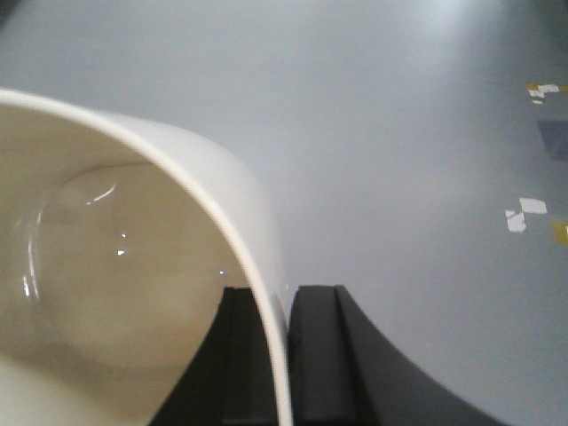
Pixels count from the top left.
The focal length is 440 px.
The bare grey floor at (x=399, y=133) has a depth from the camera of 1513 mm.
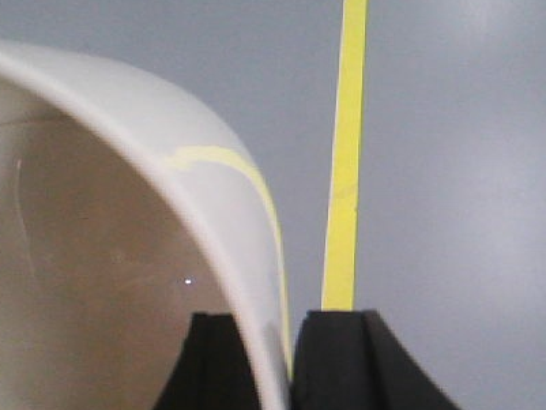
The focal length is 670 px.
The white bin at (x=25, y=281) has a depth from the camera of 201 mm.
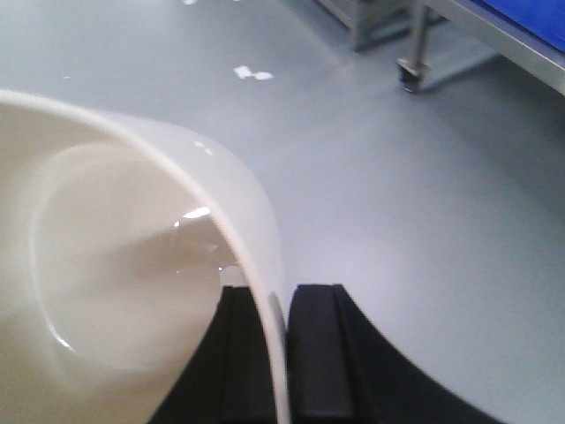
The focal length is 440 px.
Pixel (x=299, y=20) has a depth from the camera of 1986 mm.
